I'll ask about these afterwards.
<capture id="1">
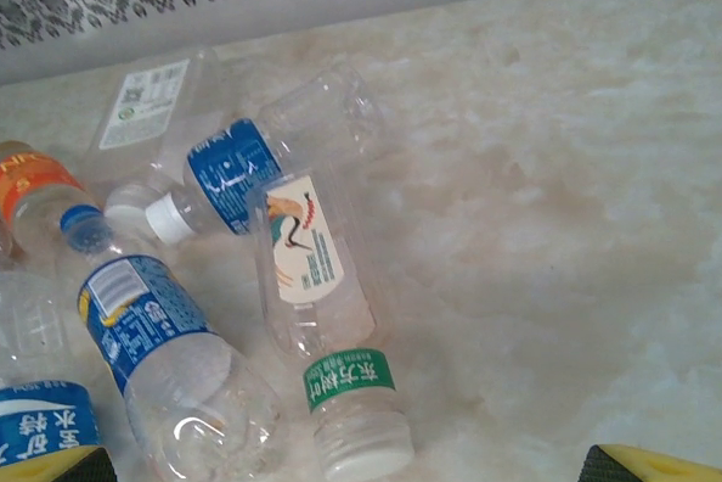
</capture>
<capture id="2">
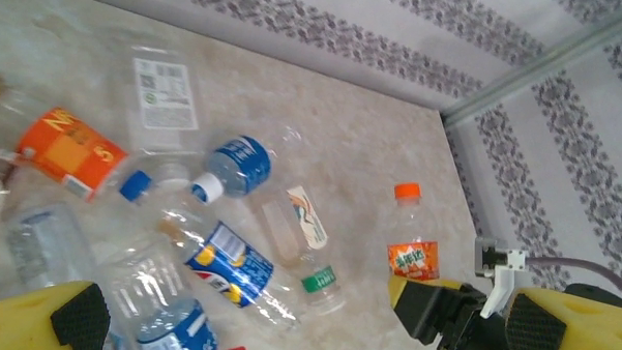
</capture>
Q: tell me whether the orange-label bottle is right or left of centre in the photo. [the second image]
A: left
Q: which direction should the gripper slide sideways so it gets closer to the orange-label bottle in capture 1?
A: left
